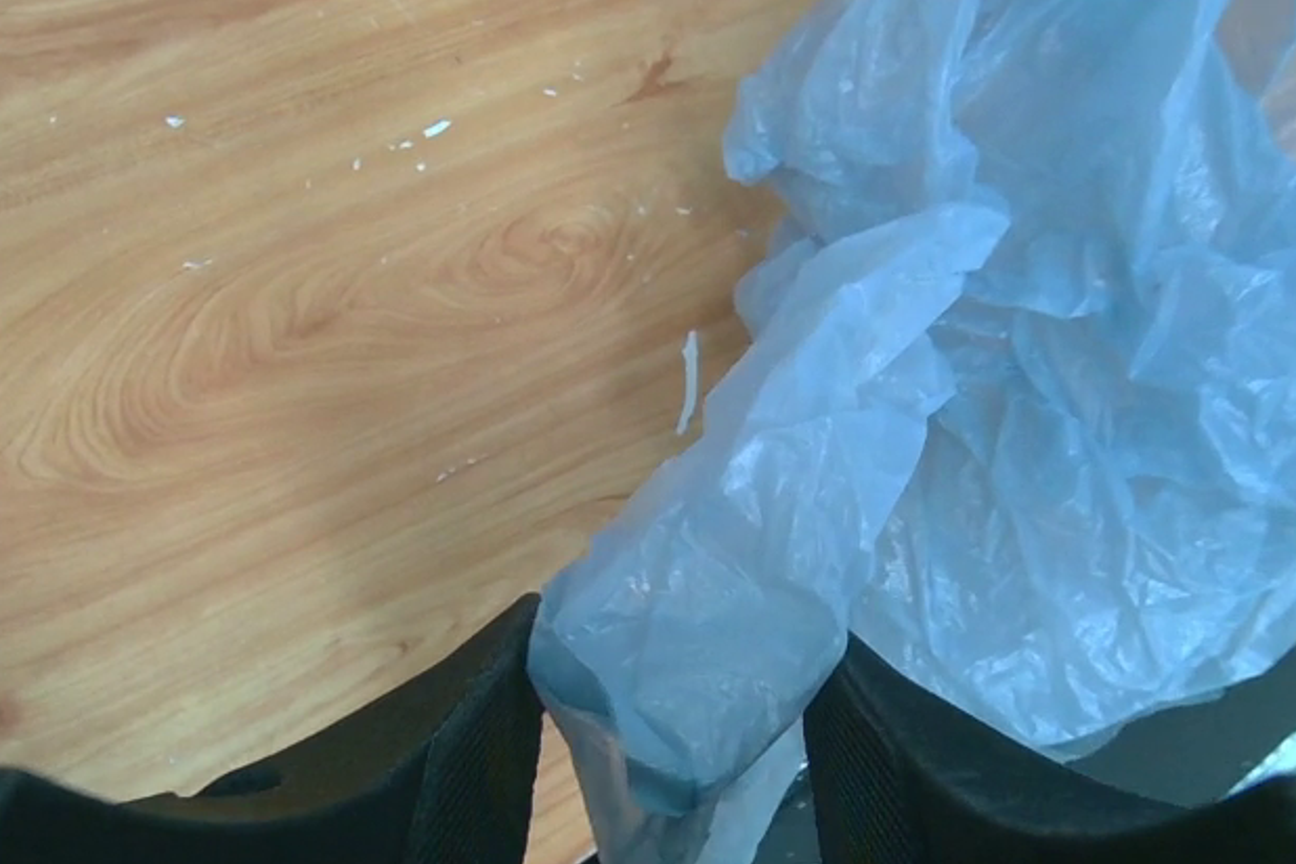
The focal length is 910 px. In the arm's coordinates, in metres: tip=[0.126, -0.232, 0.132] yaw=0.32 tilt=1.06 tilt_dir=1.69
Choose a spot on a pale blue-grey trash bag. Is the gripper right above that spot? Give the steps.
Pale blue-grey trash bag: pixel (1141, 303)
Spot straight below the gripper: (668, 623)
Error right in the picture ≈ 0.100 m
Error up in the picture ≈ 0.067 m
Picture right, in the arm's axes = (cos(yaw), sin(yaw)) = (cos(0.32), sin(0.32)) = (0.949, 0.315)
Picture up, in the arm's axes = (-sin(yaw), cos(yaw)) = (-0.315, 0.949)
Move = error right × picture right + error up × picture up = 0.100 × (0.949, 0.315) + 0.067 × (-0.315, 0.949) = (0.074, 0.095) m
Goal = tip + move = (0.126, -0.232) + (0.074, 0.095) = (0.200, -0.137) m
Length of the move = √(0.074² + 0.095²) = 0.120 m
Lined up (within 0.02 m)? 0.120 ≥ 0.02, so no
